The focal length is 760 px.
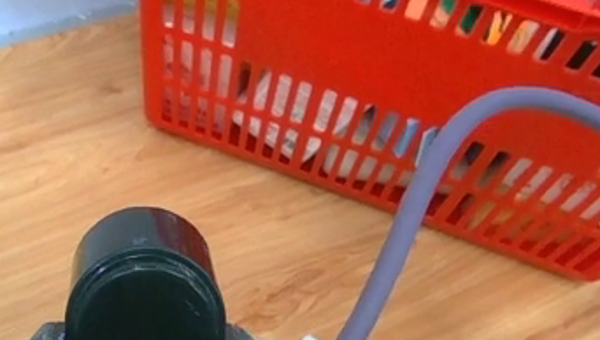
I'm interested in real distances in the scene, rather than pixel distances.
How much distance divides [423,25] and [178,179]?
0.738 feet

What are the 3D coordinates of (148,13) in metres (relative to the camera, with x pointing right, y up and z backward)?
(-0.108, 0.111, -0.539)

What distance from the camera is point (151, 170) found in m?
0.604

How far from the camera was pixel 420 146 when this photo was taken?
55.6cm

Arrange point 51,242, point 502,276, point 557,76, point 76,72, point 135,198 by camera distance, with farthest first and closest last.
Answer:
1. point 76,72
2. point 502,276
3. point 135,198
4. point 51,242
5. point 557,76

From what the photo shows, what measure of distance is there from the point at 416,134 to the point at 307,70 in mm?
88

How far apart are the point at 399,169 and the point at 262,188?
10.8 centimetres

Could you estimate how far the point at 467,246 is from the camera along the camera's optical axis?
2.073 feet

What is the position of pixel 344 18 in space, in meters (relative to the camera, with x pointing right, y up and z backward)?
(0.025, 0.093, -0.496)

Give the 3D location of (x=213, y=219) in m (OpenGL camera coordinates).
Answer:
(-0.068, -0.039, -0.586)

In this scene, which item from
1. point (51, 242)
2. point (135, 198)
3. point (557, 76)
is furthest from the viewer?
point (135, 198)

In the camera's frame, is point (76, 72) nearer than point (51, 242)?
No

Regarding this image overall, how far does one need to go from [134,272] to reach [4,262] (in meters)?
0.438

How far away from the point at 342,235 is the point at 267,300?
0.092 m

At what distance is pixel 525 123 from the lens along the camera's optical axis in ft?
1.712

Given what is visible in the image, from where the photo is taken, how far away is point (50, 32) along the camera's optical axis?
690 mm

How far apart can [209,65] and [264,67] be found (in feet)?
0.147

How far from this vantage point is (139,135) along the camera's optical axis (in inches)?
24.61

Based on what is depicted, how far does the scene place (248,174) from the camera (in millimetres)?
626

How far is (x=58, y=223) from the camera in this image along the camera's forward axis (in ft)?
1.788

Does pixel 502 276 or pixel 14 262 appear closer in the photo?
pixel 14 262

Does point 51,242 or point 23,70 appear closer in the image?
point 51,242

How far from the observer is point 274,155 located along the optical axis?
0.612 m
